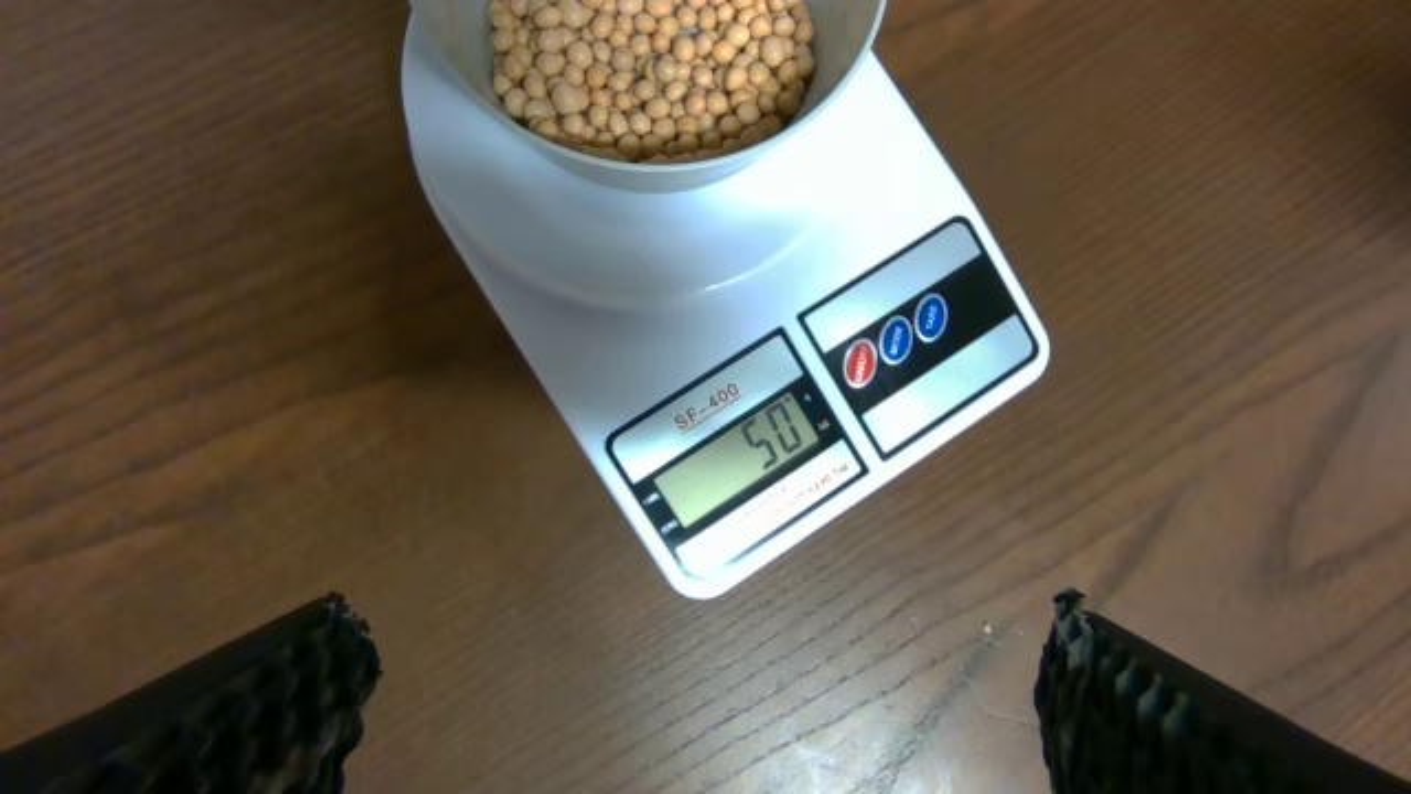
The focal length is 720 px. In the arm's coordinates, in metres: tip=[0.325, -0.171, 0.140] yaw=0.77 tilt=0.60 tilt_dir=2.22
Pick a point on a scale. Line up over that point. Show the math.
Scale: at (772, 323)
Going straight down, the gripper lands at: (671, 564)
Offset right in the image: about 0.030 m
Offset up in the image: about 0.075 m
Image right, in the arm's axes = (cos(yaw), sin(yaw)) = (cos(0.77), sin(0.77)) = (0.718, 0.696)
Image up, in the arm's axes = (-sin(yaw), cos(yaw)) = (-0.696, 0.718)
Move = offset right * image right + offset up * image up = 0.030 * (0.718, 0.696) + 0.075 * (-0.696, 0.718) = (-0.031, 0.075) m
New position = tip + move = (0.325, -0.171) + (-0.031, 0.075) = (0.294, -0.096) m
Length of the move = sqrt((-0.031)^2 + 0.075^2) = 0.081 m
Lined up already (within 0.02 m)? 0.081 >= 0.02, so no
